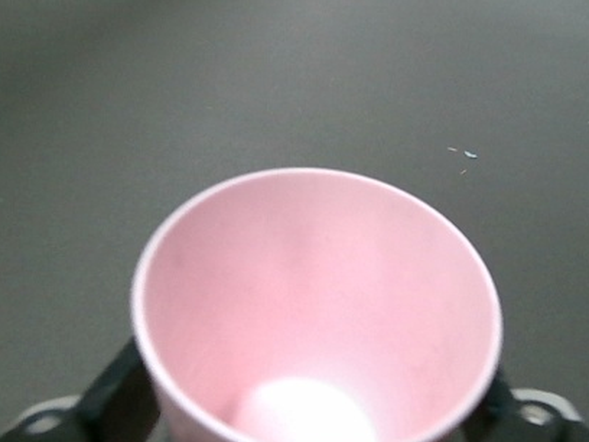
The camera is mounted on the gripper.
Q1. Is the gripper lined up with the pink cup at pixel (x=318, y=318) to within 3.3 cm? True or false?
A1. true

